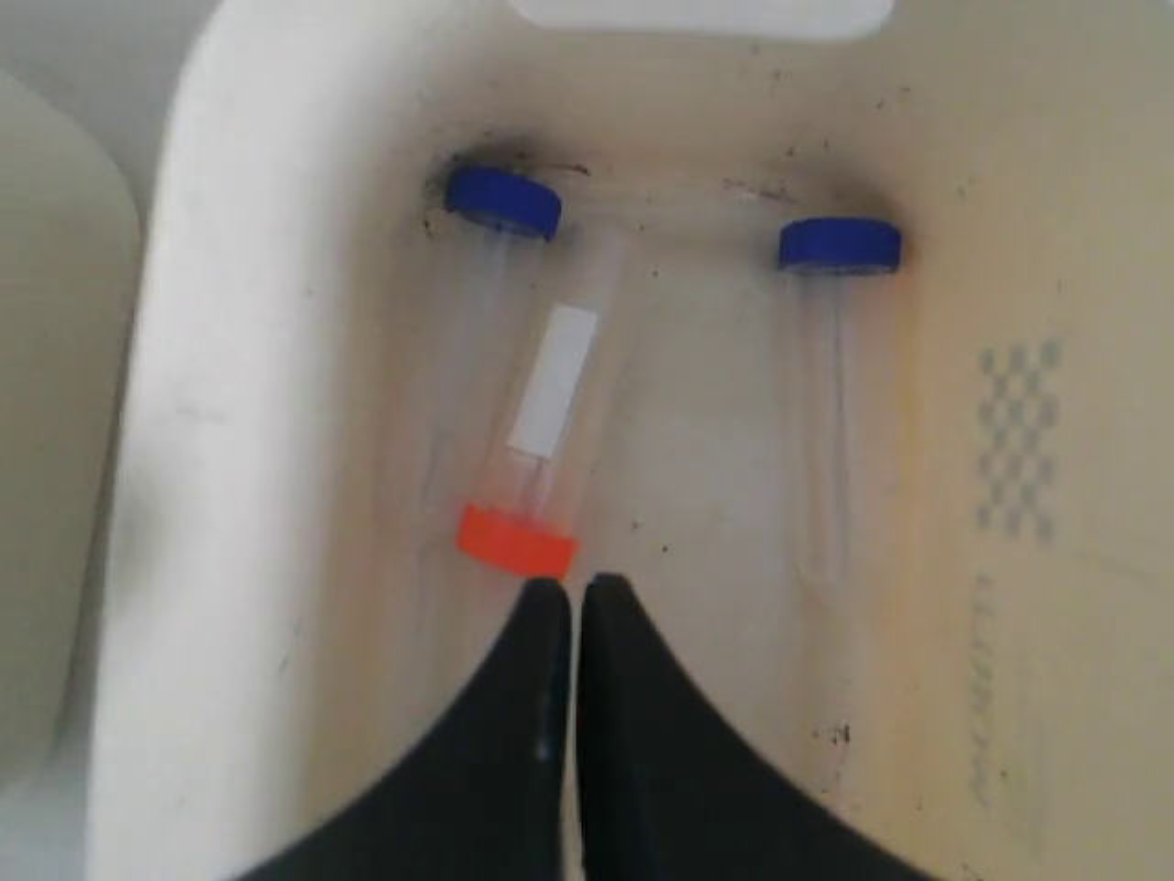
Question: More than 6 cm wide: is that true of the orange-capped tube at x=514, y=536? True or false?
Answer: False.

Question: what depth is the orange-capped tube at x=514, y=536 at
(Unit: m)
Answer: ~0.260 m.

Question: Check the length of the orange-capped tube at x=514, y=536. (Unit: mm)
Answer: ~109 mm.

